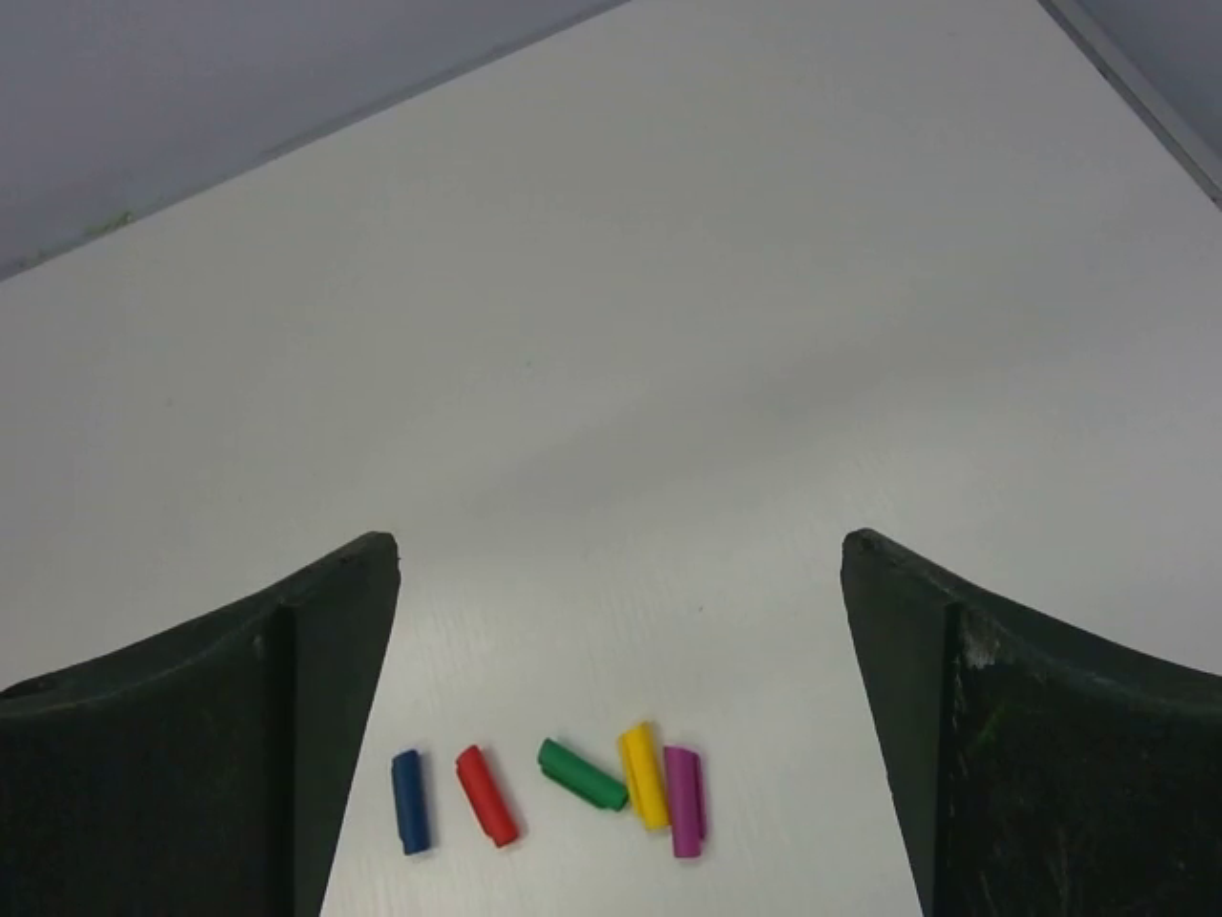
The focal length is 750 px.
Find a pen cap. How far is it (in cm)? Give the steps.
Location: (581, 774)
Edges: (539, 751), (625, 804)
Apparent size = sqrt((625 - 539)^2 + (804 - 751)^2) = 101 px
Physical size: about 4.2 cm
Depth = focal length * physical size / apparent size = 750 * 4.2 / 101 = 31.2 cm
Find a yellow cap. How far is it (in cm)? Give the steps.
Location: (644, 774)
Edges: (636, 727), (651, 829)
Apparent size = sqrt((651 - 636)^2 + (829 - 727)^2) = 103 px
Physical size: about 3.9 cm
Depth = focal length * physical size / apparent size = 750 * 3.9 / 103 = 28.4 cm
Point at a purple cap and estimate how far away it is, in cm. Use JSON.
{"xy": [686, 801], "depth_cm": 29.7}
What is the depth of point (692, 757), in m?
0.305
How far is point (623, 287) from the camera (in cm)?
41.1
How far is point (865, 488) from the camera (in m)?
0.337
